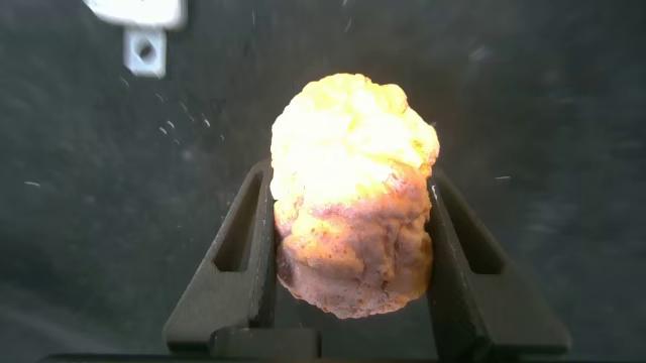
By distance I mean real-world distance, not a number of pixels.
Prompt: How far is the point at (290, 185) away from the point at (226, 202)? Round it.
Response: approximately 3 inches

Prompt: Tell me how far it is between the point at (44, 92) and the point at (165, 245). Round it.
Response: approximately 4 inches

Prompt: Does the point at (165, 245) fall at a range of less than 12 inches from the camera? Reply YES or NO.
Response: YES

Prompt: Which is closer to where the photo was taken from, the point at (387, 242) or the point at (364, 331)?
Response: the point at (387, 242)

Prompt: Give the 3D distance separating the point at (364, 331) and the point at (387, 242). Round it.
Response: approximately 4 inches

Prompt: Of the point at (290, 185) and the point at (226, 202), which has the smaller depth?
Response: the point at (290, 185)

